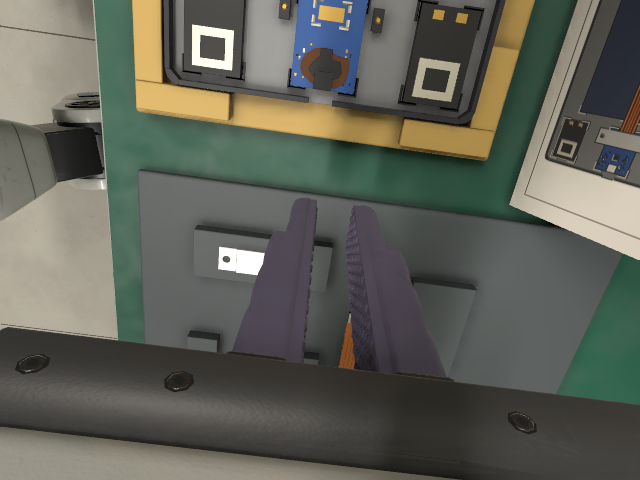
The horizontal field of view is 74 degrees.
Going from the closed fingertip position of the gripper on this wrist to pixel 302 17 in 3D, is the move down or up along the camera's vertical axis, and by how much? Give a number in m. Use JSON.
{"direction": "up", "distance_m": 0.098}

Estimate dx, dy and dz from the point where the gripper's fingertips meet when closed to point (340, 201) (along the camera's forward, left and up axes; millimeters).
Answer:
(41, -6, 15)

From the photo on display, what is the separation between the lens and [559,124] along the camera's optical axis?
0.22m

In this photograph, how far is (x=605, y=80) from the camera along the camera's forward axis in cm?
19.7

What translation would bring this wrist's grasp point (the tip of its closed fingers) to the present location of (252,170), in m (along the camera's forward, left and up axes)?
(0.040, 0.046, 0.033)

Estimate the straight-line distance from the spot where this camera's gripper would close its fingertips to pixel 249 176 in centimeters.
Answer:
7.0

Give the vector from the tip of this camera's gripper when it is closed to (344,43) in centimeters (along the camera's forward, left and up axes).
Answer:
(-0.5, -0.6, 8.7)

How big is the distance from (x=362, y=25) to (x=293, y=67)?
3.8 cm

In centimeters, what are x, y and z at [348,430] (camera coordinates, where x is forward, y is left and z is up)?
(6.6, -0.4, -3.0)

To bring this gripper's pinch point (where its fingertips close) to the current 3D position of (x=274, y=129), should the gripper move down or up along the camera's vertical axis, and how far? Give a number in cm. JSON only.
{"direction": "up", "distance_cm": 5.2}

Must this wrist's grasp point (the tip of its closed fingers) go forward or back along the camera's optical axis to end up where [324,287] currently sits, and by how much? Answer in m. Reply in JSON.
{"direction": "forward", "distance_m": 0.055}

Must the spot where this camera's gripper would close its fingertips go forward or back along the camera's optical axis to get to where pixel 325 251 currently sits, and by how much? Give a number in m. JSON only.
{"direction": "forward", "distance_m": 0.045}

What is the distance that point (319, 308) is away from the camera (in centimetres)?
27.9

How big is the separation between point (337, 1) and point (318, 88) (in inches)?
1.54

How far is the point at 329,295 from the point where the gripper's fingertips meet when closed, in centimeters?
8.0

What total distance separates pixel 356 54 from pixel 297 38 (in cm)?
3.0

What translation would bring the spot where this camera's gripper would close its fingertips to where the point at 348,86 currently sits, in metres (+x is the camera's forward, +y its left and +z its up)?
(0.003, -0.008, 0.069)

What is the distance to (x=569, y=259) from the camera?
0.26 metres

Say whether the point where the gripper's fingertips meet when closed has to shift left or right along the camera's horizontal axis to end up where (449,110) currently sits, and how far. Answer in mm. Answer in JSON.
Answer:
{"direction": "right", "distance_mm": 60}

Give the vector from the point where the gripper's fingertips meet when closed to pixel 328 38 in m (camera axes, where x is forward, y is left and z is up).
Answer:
(-0.005, 0.002, 0.089)
